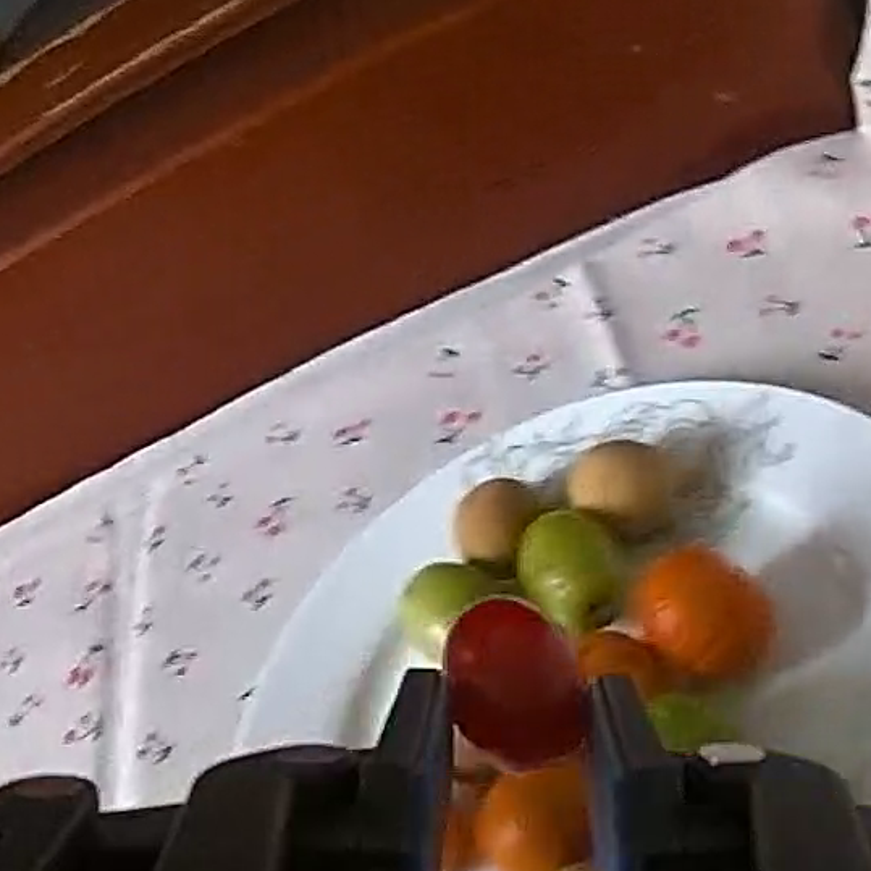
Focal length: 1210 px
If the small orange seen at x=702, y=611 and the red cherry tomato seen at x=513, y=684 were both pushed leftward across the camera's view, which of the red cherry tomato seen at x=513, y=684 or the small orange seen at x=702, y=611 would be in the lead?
the red cherry tomato
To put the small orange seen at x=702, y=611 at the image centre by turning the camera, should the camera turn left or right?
right
